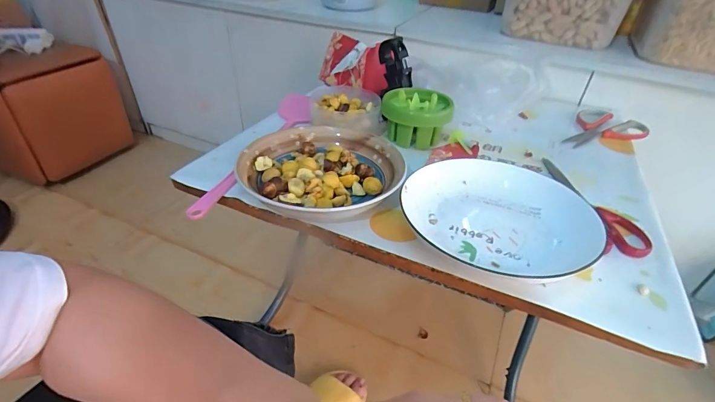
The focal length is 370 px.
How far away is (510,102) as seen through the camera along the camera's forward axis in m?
0.60

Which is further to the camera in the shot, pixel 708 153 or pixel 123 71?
pixel 123 71

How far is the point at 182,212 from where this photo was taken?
43.09 inches

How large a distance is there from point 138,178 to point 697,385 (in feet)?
5.00

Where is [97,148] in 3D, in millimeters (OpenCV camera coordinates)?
(-877, -176, 1261)

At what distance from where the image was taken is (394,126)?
56.2 centimetres

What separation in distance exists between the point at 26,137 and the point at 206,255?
68.9 centimetres

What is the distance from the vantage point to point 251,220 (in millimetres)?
1024

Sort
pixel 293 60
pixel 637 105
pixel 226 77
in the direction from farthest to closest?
pixel 226 77 > pixel 293 60 > pixel 637 105

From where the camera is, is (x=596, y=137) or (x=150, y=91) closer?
(x=596, y=137)

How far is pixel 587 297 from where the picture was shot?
340 mm

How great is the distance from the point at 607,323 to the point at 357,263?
67.9 centimetres

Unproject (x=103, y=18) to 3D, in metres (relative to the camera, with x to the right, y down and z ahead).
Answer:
(-0.771, -0.554, 1.139)

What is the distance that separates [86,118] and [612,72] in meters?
1.41

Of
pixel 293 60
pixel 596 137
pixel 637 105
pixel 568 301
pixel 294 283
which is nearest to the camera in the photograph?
pixel 568 301

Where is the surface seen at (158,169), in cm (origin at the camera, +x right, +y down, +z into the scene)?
(-63.3, -9.9, 119.3)

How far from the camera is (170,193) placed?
110.9 centimetres

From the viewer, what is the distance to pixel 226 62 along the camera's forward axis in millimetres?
1159

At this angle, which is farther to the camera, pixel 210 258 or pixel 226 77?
pixel 226 77

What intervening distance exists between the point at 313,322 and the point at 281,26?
73.4 cm

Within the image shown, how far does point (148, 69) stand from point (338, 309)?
3.315 ft

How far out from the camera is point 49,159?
1.20 metres

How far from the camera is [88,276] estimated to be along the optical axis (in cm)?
27.8
